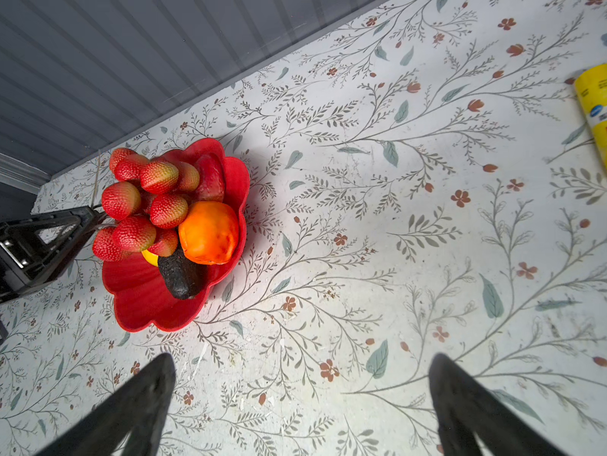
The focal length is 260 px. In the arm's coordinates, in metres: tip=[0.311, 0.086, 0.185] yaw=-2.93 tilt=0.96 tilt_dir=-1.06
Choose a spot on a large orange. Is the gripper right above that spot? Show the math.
Large orange: pixel (208, 228)
Going straight down, the gripper lands at: (379, 359)
Error right in the picture ≈ -0.171 m
Error up in the picture ≈ 0.127 m
Picture right, in the arm's axes = (cos(yaw), sin(yaw)) = (cos(-2.93), sin(-2.93)) = (-0.978, -0.210)
Picture up, in the arm's axes = (-sin(yaw), cos(yaw)) = (0.210, -0.978)
Move = error right × picture right + error up × picture up = -0.171 × (-0.978, -0.210) + 0.127 × (0.210, -0.978) = (0.194, -0.088) m
Goal = tip + move = (0.311, 0.086) + (0.194, -0.088) = (0.505, -0.002) m
Distance to move = √(0.194² + (-0.088)²) = 0.213 m
Lined up (within 0.02 m)? 0.213 ≥ 0.02, so no
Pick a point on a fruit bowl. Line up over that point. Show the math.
Fruit bowl: pixel (145, 304)
Going straight down, the gripper lands at: (379, 359)
Error right in the picture ≈ -0.295 m
Error up in the picture ≈ 0.057 m
Picture right, in the arm's axes = (cos(yaw), sin(yaw)) = (cos(-2.93), sin(-2.93)) = (-0.978, -0.210)
Picture up, in the arm's axes = (-sin(yaw), cos(yaw)) = (0.210, -0.978)
Move = error right × picture right + error up × picture up = -0.295 × (-0.978, -0.210) + 0.057 × (0.210, -0.978) = (0.300, 0.006) m
Goal = tip + move = (0.311, 0.086) + (0.300, 0.006) = (0.611, 0.092) m
Distance to move = √(0.300² + 0.006²) = 0.300 m
Lined up before the move (within 0.02 m)? 0.300 ≥ 0.02, so no
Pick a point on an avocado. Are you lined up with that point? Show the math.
Avocado: pixel (185, 274)
Going straight down, the gripper lands at: (379, 359)
Error right in the picture ≈ -0.217 m
Error up in the picture ≈ 0.085 m
Picture right, in the arm's axes = (cos(yaw), sin(yaw)) = (cos(-2.93), sin(-2.93)) = (-0.978, -0.210)
Picture up, in the arm's axes = (-sin(yaw), cos(yaw)) = (0.210, -0.978)
Move = error right × picture right + error up × picture up = -0.217 × (-0.978, -0.210) + 0.085 × (0.210, -0.978) = (0.230, -0.038) m
Goal = tip + move = (0.311, 0.086) + (0.230, -0.038) = (0.541, 0.048) m
Distance to move = √(0.230² + (-0.038)²) = 0.233 m
Lined up (within 0.02 m)? 0.233 ≥ 0.02, so no
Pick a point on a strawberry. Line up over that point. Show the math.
Strawberry: pixel (135, 233)
Going straight down, the gripper lands at: (379, 359)
Error right in the picture ≈ -0.217 m
Error up in the picture ≈ 0.108 m
Picture right, in the arm's axes = (cos(yaw), sin(yaw)) = (cos(-2.93), sin(-2.93)) = (-0.978, -0.210)
Picture up, in the arm's axes = (-sin(yaw), cos(yaw)) = (0.210, -0.978)
Move = error right × picture right + error up × picture up = -0.217 × (-0.978, -0.210) + 0.108 × (0.210, -0.978) = (0.235, -0.060) m
Goal = tip + move = (0.311, 0.086) + (0.235, -0.060) = (0.546, 0.026) m
Distance to move = √(0.235² + (-0.060)²) = 0.243 m
Lined up before the move (within 0.02 m)? 0.243 ≥ 0.02, so no
